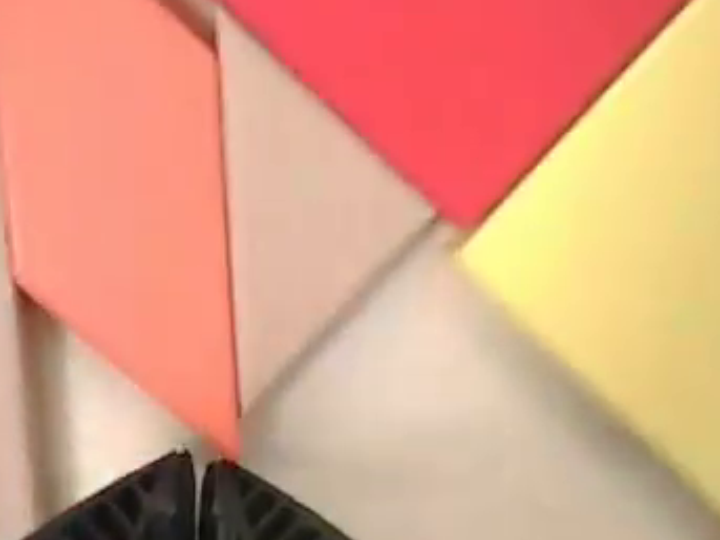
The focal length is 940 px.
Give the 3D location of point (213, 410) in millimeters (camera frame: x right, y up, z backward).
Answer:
(-19, -18, -119)

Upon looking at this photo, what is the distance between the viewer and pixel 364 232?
119 mm

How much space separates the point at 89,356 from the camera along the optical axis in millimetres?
121

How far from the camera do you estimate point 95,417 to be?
12.2cm

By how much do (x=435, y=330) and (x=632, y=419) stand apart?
0.089 ft

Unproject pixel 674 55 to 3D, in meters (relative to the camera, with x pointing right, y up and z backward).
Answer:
(0.037, 0.025, -0.120)

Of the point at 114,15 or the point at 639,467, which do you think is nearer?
the point at 114,15

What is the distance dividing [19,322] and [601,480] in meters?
0.08

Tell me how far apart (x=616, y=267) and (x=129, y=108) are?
0.06 metres

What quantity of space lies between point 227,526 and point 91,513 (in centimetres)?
1.6

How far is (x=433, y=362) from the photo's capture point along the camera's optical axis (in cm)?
12.8

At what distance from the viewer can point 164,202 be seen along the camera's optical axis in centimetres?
11.6

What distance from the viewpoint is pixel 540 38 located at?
0.387ft

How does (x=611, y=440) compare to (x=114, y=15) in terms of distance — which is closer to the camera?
(x=114, y=15)

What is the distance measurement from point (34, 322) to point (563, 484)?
2.94 inches

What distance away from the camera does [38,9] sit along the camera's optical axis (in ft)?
0.36

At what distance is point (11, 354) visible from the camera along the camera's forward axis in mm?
115

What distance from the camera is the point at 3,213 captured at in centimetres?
11.2

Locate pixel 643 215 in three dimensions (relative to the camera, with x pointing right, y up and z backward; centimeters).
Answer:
(3.5, 0.7, -12.2)
